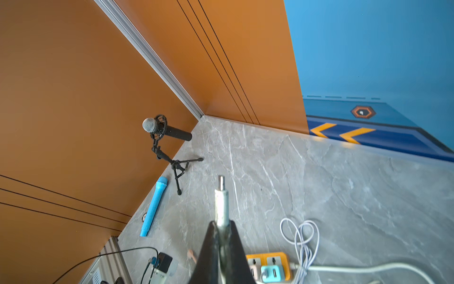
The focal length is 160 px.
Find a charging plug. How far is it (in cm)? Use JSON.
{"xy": [273, 275], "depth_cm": 33.4}
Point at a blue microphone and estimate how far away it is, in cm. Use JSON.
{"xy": [161, 184], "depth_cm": 73.2}
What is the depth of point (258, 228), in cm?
46.7
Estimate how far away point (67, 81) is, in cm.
56.0
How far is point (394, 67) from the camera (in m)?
0.29
